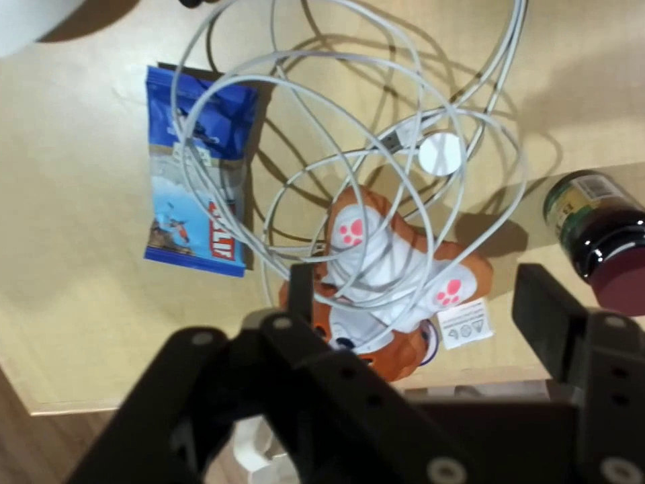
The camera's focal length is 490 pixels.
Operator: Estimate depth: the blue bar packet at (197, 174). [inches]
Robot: 12.5 in.
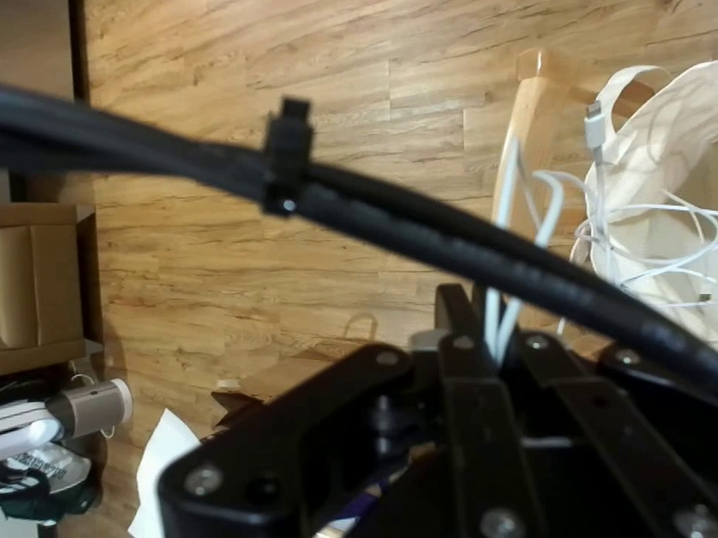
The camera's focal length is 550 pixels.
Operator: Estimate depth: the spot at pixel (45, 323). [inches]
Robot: 112.9 in.
